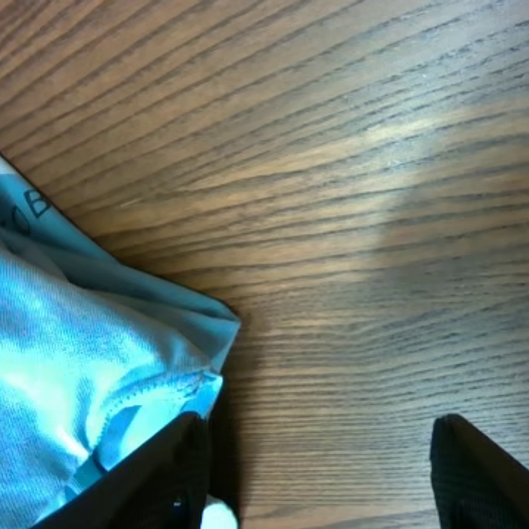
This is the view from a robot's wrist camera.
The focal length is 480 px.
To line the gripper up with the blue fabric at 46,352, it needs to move 10 centimeters to the left.
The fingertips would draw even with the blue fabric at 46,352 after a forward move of 7 centimeters.
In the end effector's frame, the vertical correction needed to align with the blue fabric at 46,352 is 3 centimeters down.
